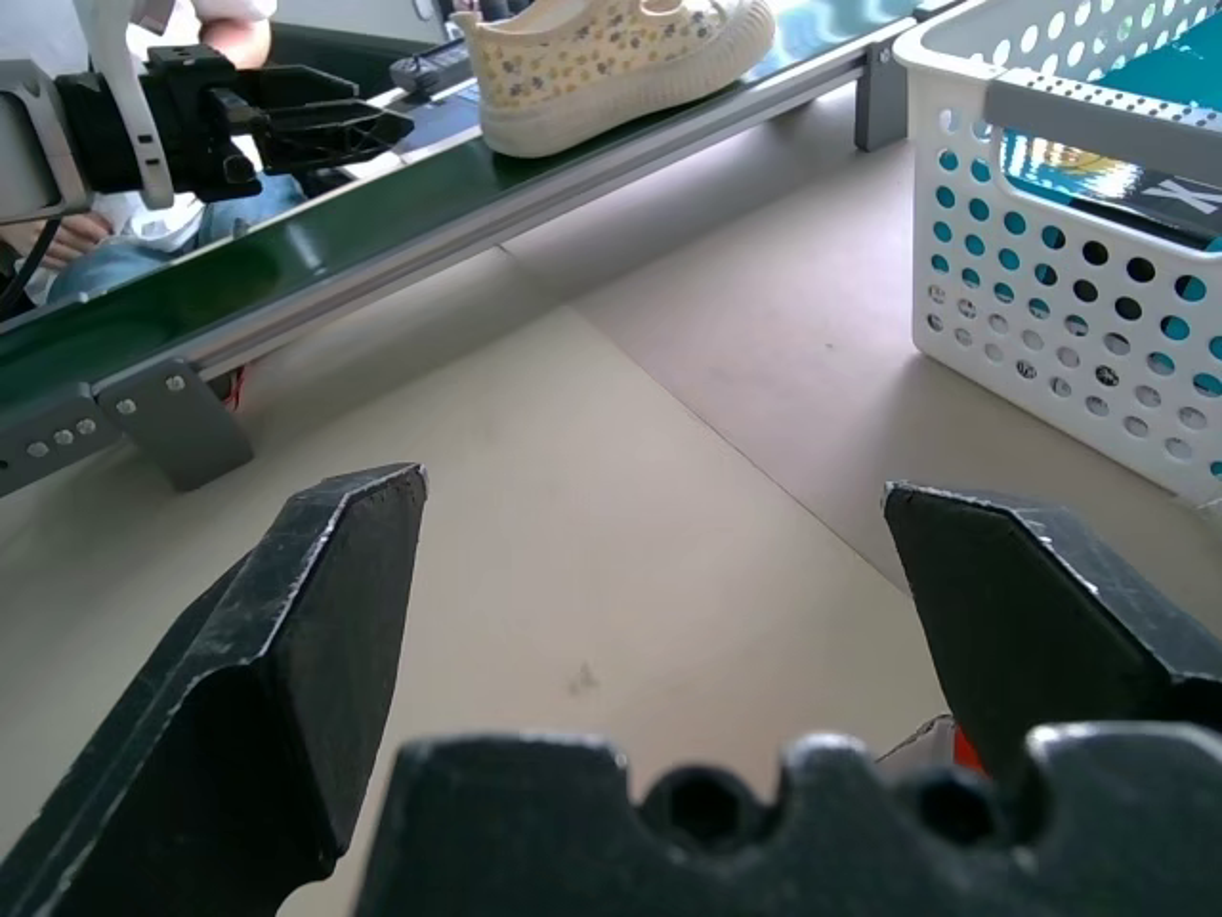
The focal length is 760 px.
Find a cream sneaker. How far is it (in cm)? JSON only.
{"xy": [575, 67], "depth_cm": 39.0}
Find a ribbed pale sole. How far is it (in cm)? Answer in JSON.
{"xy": [562, 123], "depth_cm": 39.8}
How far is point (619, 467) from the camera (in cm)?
32.0
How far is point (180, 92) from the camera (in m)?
0.367
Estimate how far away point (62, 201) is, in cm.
36.5
